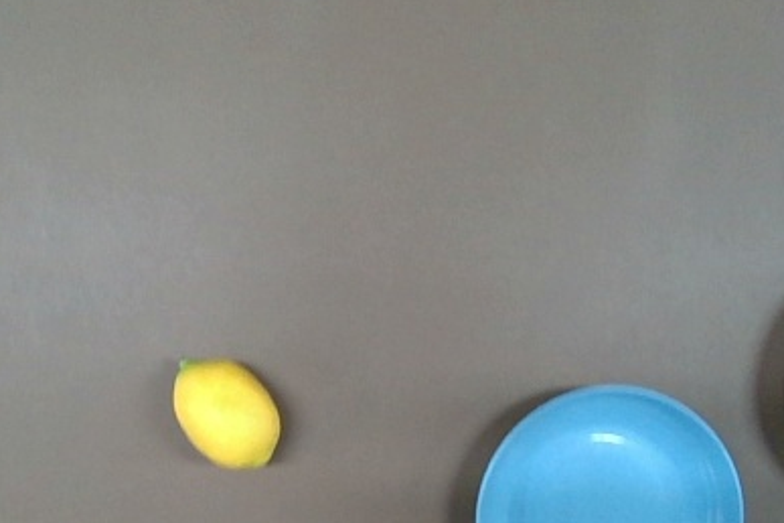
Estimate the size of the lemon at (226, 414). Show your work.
Physical size ≈ 7.6 cm
Edges: (226, 359), (226, 467)
Apparent size = 467 - 359 = 108 px
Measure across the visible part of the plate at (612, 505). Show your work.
Physical size ≈ 19.5 cm
Edges: (477, 519), (742, 519)
Apparent size = 742 - 477 = 265 px
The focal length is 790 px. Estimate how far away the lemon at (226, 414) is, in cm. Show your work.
Distance from the camera = focal length * physical size / apparent size = 790 * 7.6 / 108 = 55.6 cm
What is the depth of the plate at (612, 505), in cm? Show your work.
Distance from the camera = focal length * physical size / apparent size = 790 * 19.5 / 265 = 58.1 cm
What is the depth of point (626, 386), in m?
0.58
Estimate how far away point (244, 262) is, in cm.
58.9
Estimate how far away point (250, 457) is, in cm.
55.5
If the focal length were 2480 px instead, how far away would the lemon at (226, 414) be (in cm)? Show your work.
Distance from the camera = focal length * physical size / apparent size = 2480 * 7.6 / 108 = 174.5 cm
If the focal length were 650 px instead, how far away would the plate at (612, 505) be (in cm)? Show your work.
Distance from the camera = focal length * physical size / apparent size = 650 * 19.5 / 265 = 47.8 cm
